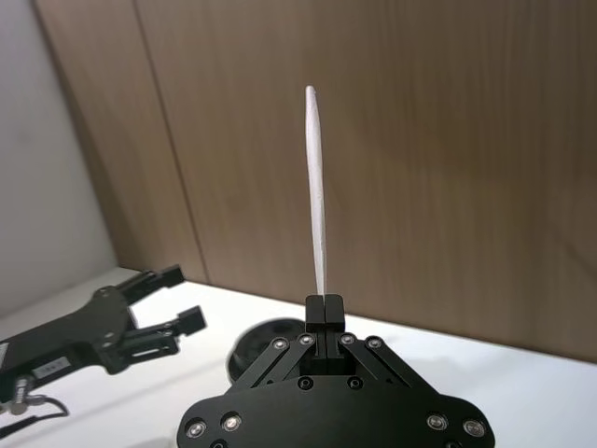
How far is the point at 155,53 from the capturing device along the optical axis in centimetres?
50.7

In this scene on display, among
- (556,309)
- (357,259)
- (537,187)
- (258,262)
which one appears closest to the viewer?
(537,187)

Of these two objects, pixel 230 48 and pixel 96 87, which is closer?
pixel 230 48

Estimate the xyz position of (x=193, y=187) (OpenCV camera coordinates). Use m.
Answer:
(-0.170, -0.059, 0.583)

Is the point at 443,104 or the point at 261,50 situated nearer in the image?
the point at 443,104

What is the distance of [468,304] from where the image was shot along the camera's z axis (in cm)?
42.5

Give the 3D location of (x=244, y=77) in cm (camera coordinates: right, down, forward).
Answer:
(-6.8, -18.0, 44.8)

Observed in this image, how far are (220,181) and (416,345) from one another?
349mm

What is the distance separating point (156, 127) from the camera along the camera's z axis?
0.568 metres

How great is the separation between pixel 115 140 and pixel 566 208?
0.663 meters

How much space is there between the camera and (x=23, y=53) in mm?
687

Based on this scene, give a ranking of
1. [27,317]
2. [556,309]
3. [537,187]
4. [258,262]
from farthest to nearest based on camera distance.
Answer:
[27,317] → [258,262] → [556,309] → [537,187]

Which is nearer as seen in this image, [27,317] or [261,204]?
[261,204]

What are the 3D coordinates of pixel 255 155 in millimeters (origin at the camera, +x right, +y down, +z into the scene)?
(-60, -92, 492)

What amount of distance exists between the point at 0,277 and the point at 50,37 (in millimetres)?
471

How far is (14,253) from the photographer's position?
0.739 meters

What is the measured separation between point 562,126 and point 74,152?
85.7 cm

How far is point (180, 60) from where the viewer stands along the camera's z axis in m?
0.488

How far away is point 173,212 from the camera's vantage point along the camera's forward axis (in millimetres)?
640

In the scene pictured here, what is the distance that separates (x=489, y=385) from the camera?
0.318 m

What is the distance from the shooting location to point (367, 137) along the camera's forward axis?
0.399 metres

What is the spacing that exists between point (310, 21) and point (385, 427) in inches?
15.20

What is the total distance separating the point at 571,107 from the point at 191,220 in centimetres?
53.0
